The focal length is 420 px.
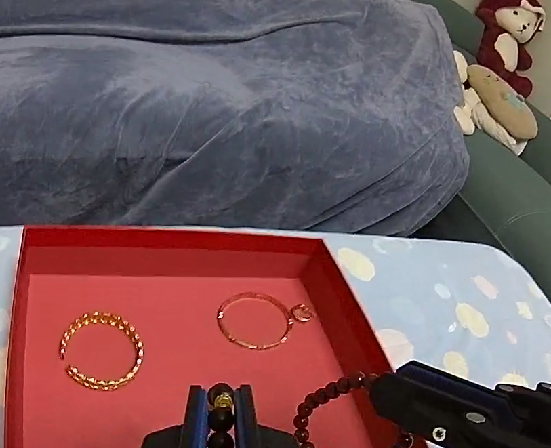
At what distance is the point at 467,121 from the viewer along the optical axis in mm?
1360

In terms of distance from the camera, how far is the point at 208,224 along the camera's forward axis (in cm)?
90.0

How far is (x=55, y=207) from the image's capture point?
28.03 inches

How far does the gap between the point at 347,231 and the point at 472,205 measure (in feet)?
1.34

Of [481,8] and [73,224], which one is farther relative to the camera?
[481,8]

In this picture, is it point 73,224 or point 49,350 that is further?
point 73,224

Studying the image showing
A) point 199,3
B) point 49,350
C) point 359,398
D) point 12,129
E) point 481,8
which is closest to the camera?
point 49,350

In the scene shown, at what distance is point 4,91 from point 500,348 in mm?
841

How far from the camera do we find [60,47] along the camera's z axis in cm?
77.2

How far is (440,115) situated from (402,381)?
1.20 m

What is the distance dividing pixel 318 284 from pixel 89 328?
0.624 ft

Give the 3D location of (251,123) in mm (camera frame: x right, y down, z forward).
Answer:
(-44, -205, 827)

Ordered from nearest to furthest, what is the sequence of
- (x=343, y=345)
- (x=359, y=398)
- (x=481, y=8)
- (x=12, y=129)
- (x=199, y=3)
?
(x=359, y=398) < (x=343, y=345) < (x=12, y=129) < (x=199, y=3) < (x=481, y=8)

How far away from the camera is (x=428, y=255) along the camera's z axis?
0.52 metres

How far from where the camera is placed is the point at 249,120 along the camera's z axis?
2.710 feet

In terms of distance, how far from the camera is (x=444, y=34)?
130.6 centimetres

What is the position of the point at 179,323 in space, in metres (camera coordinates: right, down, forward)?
(-0.070, 0.073, 0.294)

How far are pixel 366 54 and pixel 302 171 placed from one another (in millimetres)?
521

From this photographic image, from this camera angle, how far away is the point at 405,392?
0.14 m

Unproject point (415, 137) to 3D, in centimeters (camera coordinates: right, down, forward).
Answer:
(37.8, -24.1, 107.2)

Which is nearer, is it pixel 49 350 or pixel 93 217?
pixel 49 350

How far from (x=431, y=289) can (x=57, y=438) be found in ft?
1.34

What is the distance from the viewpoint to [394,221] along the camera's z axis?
1145mm
